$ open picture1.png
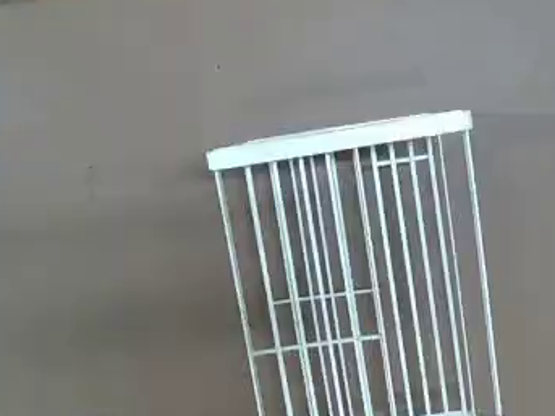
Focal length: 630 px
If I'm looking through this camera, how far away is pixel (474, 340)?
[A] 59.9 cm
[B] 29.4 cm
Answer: A
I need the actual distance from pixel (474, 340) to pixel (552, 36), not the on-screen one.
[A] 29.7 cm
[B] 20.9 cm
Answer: A
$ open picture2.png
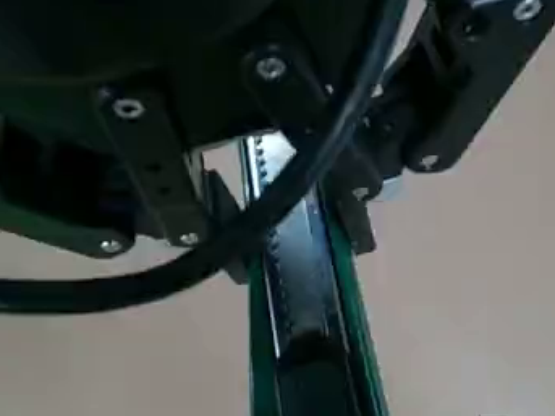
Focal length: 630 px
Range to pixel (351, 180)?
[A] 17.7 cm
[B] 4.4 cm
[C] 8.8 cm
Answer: A
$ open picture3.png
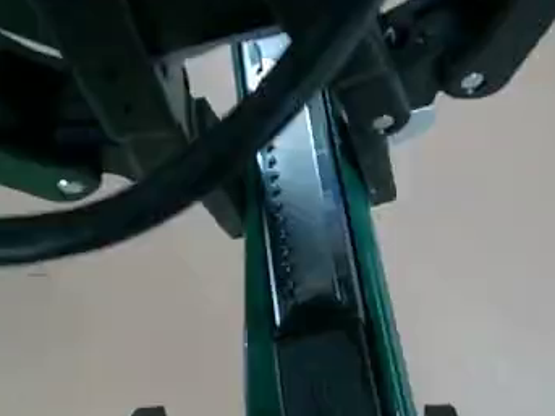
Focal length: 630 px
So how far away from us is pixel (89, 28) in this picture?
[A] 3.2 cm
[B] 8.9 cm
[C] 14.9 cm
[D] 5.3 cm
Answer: B
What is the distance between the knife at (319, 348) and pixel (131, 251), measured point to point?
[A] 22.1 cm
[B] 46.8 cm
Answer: B
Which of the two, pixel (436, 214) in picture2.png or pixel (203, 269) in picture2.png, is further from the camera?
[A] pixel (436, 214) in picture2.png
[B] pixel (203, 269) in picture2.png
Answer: A
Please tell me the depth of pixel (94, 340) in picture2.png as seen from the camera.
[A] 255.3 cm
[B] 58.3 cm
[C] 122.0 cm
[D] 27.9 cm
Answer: B
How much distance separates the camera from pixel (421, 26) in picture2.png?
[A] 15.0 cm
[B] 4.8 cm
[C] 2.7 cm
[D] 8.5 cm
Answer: A
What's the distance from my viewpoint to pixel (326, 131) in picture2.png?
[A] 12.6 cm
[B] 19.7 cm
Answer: A
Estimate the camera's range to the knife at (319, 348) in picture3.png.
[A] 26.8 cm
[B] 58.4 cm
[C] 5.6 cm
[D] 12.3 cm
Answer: D
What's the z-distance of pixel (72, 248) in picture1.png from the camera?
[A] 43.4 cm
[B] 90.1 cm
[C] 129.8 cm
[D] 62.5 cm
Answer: D
